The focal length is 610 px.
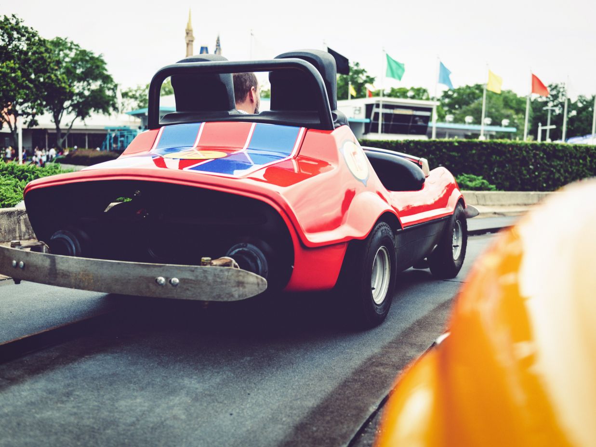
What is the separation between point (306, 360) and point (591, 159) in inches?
765

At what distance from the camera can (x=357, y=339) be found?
3.96 metres

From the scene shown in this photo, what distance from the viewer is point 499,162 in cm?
1864

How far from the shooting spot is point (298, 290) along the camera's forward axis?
3436 millimetres

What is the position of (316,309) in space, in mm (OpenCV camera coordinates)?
(145, 664, 4684)

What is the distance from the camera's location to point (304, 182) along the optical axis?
137 inches

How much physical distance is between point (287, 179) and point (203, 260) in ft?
2.34

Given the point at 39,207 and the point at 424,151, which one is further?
the point at 424,151

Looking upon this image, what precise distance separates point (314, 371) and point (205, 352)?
2.23 ft

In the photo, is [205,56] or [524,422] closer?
[524,422]

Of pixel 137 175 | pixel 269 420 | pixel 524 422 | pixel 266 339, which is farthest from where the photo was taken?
pixel 266 339

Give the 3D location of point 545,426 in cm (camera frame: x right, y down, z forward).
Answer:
(41, 33, 100)

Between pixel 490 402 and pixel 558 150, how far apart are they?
20015 mm

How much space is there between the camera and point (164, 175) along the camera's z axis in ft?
10.5

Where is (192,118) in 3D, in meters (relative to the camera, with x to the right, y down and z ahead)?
(-0.81, -0.81, 4.64)

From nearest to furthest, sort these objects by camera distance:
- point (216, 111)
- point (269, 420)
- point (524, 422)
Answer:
point (524, 422) < point (269, 420) < point (216, 111)

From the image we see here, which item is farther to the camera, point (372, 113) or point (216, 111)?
point (372, 113)

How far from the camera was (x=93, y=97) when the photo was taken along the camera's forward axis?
4766 centimetres

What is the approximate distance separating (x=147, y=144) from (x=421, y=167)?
2.84m

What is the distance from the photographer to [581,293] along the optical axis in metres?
1.06

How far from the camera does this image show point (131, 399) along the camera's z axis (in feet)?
9.44

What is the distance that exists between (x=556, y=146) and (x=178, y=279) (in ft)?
61.5

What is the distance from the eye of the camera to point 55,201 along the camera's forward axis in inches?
152
